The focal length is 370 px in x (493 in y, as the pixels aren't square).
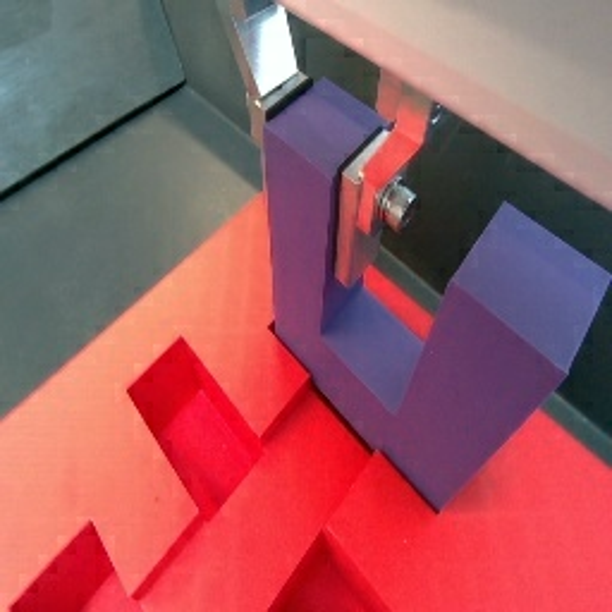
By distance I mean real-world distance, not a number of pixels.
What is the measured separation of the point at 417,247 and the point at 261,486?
173 mm

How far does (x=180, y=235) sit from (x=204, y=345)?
0.441 ft

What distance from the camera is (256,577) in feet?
0.499

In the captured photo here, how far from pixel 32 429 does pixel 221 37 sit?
0.936 feet

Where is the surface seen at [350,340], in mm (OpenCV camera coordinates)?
(23, 12, 169)

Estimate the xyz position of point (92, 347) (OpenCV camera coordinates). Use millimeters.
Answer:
(-109, 17, 195)

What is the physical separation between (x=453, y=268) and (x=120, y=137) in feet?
1.070

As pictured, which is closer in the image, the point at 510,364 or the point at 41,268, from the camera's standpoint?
the point at 510,364

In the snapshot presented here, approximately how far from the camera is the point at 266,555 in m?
0.156

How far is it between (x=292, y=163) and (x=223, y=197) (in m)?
0.213

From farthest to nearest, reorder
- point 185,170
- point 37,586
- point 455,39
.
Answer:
1. point 185,170
2. point 37,586
3. point 455,39

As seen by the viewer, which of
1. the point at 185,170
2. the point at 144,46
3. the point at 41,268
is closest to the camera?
the point at 41,268

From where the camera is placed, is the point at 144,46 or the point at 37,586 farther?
the point at 144,46

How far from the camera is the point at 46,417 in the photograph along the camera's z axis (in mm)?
177

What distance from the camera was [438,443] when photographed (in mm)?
136

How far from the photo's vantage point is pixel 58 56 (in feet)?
1.163

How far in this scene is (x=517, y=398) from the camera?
0.328 feet

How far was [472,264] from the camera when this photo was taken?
3.98 inches

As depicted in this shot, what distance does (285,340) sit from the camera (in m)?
0.191

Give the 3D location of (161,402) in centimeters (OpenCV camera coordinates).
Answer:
(-7.7, 4.0, 20.6)

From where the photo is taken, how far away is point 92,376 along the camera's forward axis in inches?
7.36

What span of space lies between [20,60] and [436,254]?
0.389 metres
